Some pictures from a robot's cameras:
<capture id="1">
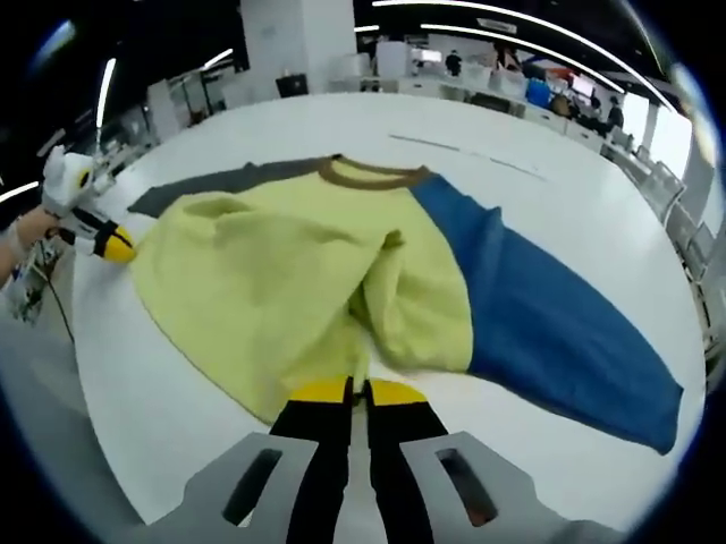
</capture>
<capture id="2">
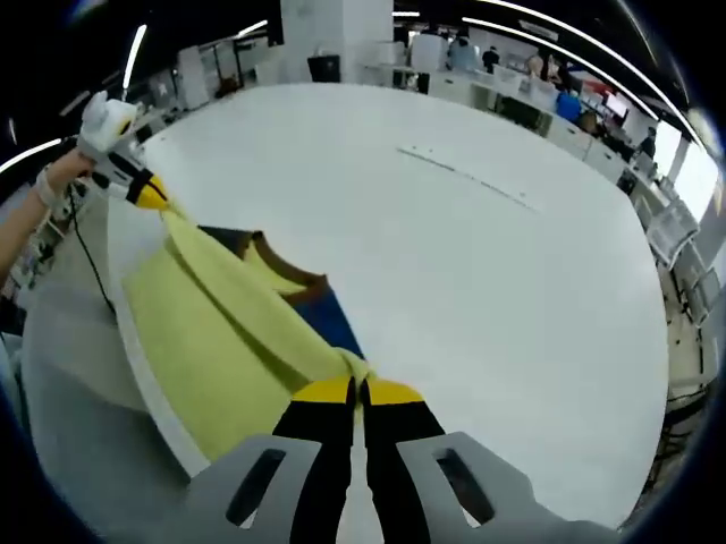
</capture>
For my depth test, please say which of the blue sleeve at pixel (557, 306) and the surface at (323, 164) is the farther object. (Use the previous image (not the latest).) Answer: surface at (323, 164)
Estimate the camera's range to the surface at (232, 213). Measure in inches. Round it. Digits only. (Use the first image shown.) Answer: 8
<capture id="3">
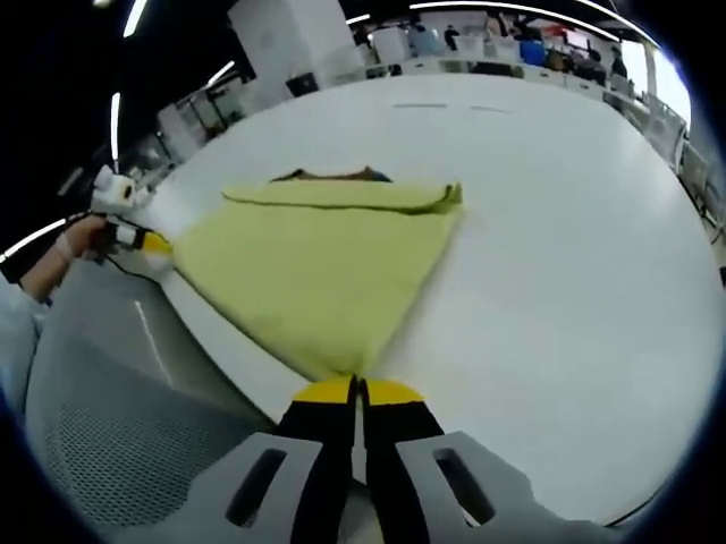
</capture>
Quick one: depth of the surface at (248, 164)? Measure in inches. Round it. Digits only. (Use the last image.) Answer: 18
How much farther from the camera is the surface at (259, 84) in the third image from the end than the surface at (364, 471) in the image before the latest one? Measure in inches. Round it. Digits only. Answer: 77
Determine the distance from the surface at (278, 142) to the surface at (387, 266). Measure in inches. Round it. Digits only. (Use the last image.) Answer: 20
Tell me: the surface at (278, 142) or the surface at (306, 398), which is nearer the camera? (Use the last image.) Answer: surface at (306, 398)
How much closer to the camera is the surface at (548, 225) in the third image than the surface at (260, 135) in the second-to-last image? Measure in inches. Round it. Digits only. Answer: 15
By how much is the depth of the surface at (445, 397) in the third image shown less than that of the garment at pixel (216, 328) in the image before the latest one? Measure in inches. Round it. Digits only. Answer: 4
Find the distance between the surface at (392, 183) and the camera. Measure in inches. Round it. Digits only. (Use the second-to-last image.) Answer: 14
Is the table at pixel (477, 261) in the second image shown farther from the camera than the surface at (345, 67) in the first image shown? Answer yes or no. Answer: No.
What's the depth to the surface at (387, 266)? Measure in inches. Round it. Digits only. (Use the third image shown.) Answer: 6
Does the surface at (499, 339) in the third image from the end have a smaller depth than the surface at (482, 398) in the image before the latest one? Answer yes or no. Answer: Yes.
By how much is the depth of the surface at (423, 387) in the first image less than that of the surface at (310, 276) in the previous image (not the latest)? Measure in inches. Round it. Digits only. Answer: 5
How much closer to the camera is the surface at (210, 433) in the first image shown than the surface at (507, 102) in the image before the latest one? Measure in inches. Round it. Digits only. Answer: 70
